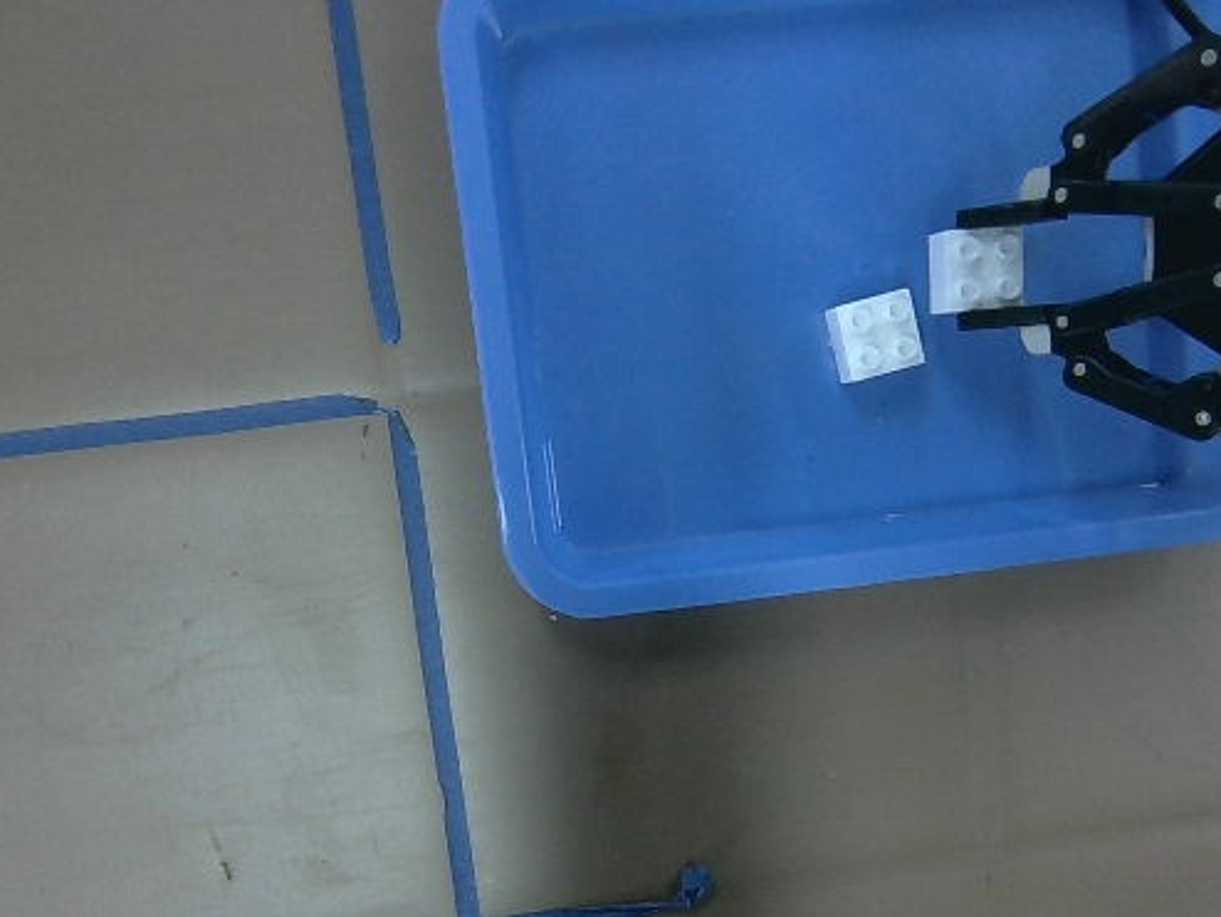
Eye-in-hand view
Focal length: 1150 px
I'd like to know the width of the white block seen at <873, 329>. Give it in m. -> 0.036
Compute the depth of the white block seen at <873, 329> in camera coordinates. Give it in m. -> 0.480
